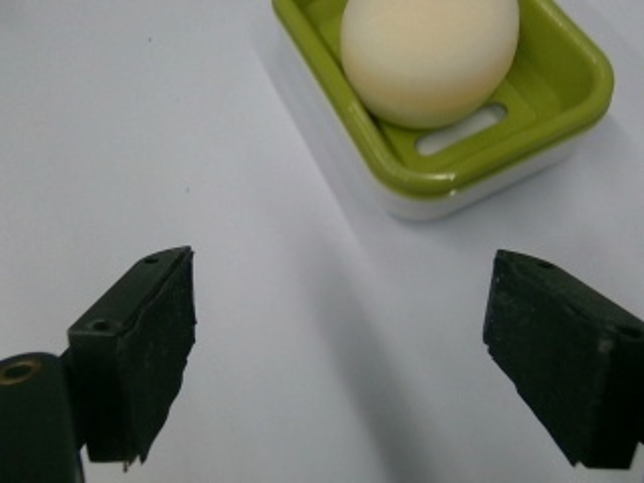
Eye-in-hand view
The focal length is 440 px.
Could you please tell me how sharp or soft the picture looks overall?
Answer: Slightly soft and a little grainy
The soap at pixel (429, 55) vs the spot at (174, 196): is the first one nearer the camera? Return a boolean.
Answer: True
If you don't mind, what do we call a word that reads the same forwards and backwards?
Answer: A palindrome
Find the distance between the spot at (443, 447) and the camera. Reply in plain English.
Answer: The camera is 15.3 centimetres from the spot at (443, 447).
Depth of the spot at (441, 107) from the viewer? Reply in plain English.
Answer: Somewhere near 16.8 centimetres.
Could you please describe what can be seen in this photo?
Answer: A pale, rounded object sits in a green tray with a white base, on a plain whitish surface. Two dark gripper jaws reach in from the left and right sides, and a soft shadow falls across the surface.
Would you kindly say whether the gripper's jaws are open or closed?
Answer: The gripper's jaws are open, with a clear gap between them.
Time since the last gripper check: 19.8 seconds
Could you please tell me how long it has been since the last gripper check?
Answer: 19.8 seconds
